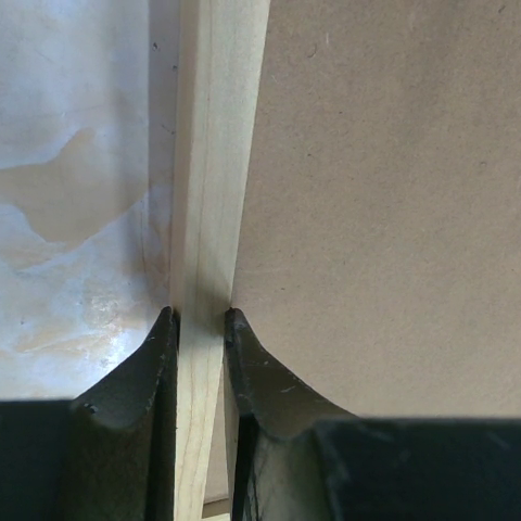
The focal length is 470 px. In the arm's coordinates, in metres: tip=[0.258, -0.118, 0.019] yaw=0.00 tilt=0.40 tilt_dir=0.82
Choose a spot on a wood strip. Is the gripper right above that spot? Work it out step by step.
Wood strip: pixel (224, 24)
Going straight down, the gripper lands at: (204, 321)
Error right in the image ≈ 0.004 m
Error up in the image ≈ 0.085 m
Image right, in the arm's axes = (cos(yaw), sin(yaw)) = (cos(0.00), sin(0.00)) = (1.000, 0.000)
Image up, in the arm's axes = (-sin(yaw), cos(yaw)) = (0.000, 1.000)
Move = error right × image right + error up × image up = 0.004 × (1.000, 0.000) + 0.085 × (0.000, 1.000) = (0.004, 0.085) m
Goal = tip + move = (0.258, -0.118) + (0.004, 0.085) = (0.262, -0.033) m
Distance to move = √(0.004² + 0.085²) = 0.085 m
Lined up (within 0.02 m)? 0.085 ≥ 0.02, so no
